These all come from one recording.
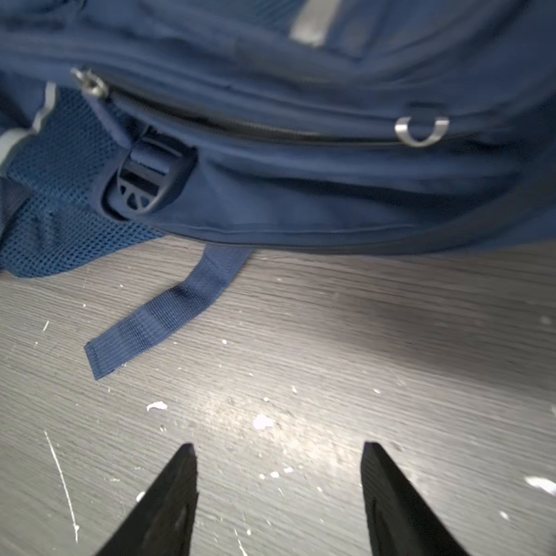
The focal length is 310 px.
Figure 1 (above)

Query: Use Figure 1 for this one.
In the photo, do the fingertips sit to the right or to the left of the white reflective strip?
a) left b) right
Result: b
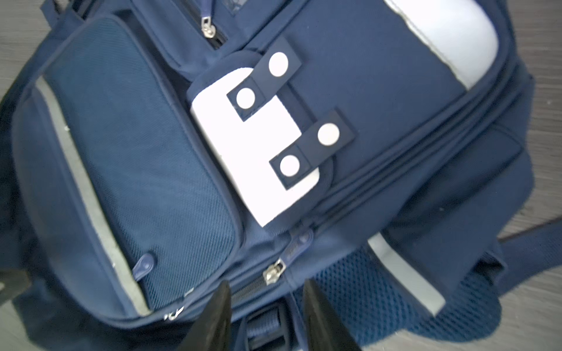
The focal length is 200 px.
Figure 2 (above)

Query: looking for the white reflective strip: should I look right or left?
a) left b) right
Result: b
